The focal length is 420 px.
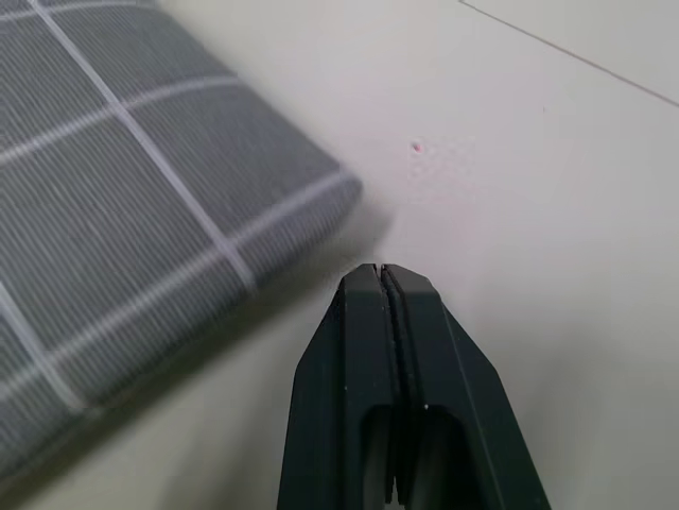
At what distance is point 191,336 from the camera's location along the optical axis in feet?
0.284

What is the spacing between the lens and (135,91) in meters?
0.108

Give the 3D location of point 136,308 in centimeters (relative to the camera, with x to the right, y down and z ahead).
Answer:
(-3.9, 1.1, 8.4)

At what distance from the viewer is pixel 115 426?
8.8 cm

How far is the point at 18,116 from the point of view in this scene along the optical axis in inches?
3.93

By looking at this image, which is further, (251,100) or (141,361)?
(251,100)

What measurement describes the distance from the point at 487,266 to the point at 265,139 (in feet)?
0.220

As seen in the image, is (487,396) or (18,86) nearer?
(487,396)

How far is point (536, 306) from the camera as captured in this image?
4.23 inches

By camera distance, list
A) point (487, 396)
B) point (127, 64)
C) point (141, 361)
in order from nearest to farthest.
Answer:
1. point (487, 396)
2. point (141, 361)
3. point (127, 64)

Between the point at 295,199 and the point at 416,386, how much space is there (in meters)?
0.055

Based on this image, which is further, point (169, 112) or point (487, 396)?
point (169, 112)

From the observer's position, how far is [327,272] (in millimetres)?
107

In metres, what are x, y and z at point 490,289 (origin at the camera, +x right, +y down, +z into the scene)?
(0.041, 0.009, 0.108)

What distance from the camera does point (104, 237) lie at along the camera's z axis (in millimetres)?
89

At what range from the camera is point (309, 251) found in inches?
3.93

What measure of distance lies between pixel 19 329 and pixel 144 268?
25 mm

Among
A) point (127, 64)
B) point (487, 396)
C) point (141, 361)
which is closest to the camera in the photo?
point (487, 396)

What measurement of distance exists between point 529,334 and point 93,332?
9.8cm

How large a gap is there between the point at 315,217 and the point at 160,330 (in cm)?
4.2

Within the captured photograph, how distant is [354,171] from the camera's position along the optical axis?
4.69 inches

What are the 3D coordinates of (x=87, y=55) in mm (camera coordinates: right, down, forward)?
(-66, -54, 112)

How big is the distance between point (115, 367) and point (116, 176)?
4.3 centimetres
